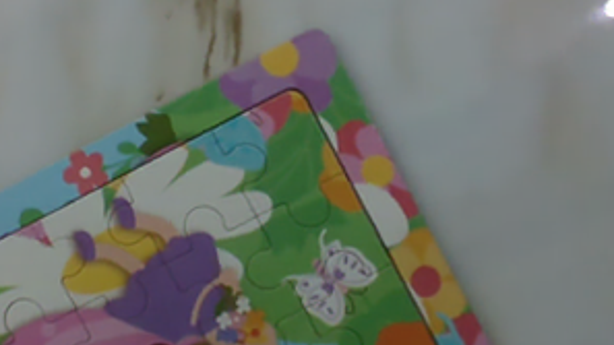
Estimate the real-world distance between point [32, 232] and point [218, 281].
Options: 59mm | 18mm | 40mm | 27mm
59mm
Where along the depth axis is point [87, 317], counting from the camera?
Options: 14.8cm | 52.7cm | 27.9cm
27.9cm
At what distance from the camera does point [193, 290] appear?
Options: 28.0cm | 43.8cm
28.0cm
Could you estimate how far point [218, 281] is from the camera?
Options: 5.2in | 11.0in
11.0in
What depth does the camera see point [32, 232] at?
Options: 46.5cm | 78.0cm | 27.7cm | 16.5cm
27.7cm
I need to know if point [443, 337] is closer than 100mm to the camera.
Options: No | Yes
No
